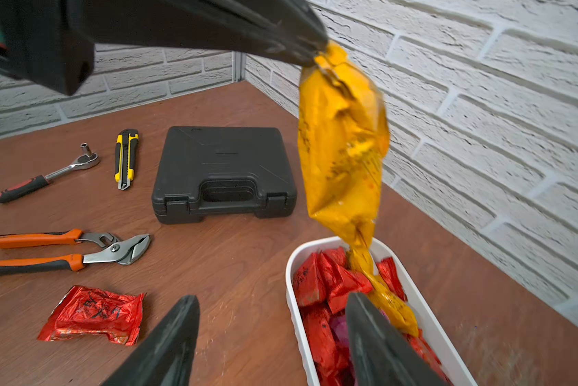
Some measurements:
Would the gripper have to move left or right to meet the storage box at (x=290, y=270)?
Right, judging by the image.
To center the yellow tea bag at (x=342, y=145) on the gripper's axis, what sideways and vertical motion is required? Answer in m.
To line the gripper up with the yellow tea bag at (x=342, y=145) in its own frame, it should move 0.028 m right and 0.055 m up.
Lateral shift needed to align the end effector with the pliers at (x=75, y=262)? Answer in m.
0.270 m left to line up with the pliers at (x=75, y=262).
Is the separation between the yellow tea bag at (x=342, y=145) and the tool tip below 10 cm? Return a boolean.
True
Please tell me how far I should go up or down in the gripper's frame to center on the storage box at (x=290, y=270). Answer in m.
The TCP, moving up or down in the gripper's frame to center on the storage box at (x=290, y=270), needs to go 0.145 m down.
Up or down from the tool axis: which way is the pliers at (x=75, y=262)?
In the gripper frame, the vertical direction toward the pliers at (x=75, y=262) is down.
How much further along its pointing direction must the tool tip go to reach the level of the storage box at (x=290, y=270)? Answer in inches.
Roughly 6.0 in ahead of the tips.
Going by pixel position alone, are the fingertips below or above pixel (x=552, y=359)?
In the shot, the fingertips are above pixel (x=552, y=359).
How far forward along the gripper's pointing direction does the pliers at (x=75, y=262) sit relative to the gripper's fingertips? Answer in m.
Around 0.165 m forward.
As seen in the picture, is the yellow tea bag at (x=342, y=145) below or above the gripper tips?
The yellow tea bag at (x=342, y=145) appears above the gripper tips in the picture.
